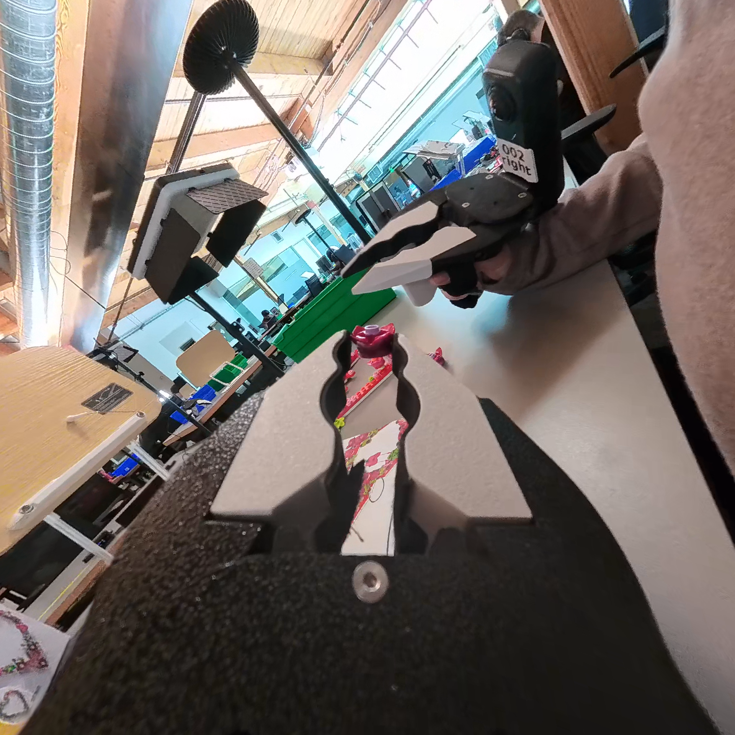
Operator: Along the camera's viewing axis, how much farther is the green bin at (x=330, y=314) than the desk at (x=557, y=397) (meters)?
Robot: 0.47m
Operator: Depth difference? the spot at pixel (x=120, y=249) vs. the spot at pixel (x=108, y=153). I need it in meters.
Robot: 0.88m
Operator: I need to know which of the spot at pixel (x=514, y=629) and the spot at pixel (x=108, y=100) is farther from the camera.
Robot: The spot at pixel (x=108, y=100)
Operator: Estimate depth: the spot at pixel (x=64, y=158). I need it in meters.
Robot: 2.48m
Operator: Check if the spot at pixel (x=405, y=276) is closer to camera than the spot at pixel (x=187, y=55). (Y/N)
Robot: Y
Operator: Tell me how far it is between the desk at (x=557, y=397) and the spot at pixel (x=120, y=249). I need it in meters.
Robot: 4.33m
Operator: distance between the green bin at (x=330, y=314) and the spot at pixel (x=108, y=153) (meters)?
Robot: 3.03m
